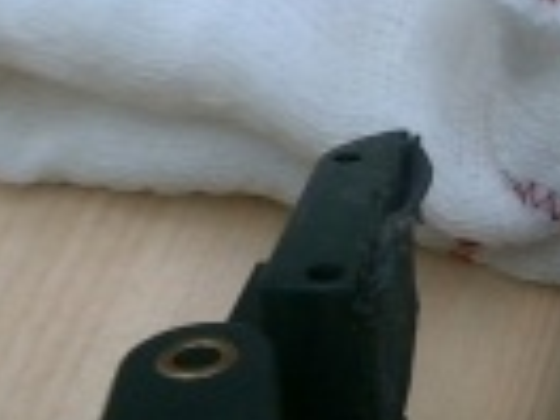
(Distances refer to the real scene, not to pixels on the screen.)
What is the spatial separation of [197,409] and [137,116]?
0.084 metres

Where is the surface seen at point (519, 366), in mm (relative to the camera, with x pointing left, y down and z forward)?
(-35, 23, 130)

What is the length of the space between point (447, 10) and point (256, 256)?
0.048m

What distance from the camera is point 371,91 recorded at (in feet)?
0.414

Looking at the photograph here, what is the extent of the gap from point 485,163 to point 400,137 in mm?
19

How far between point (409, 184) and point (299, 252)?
0.020 metres

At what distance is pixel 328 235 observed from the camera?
0.285ft

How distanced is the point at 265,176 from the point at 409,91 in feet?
0.102

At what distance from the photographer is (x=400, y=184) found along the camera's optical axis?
0.321 ft

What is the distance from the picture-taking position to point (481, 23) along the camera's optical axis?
0.126 metres

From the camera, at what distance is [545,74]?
107 millimetres

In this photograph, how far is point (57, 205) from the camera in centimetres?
16.1

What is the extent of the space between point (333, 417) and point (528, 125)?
54mm

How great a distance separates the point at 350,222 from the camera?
89mm

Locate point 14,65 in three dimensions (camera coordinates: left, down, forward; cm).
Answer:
(3.8, -2.1, 15.0)

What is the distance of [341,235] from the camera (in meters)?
0.086

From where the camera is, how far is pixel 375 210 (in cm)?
9.0

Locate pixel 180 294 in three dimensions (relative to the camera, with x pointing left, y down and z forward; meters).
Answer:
(0.014, 0.013, 0.148)
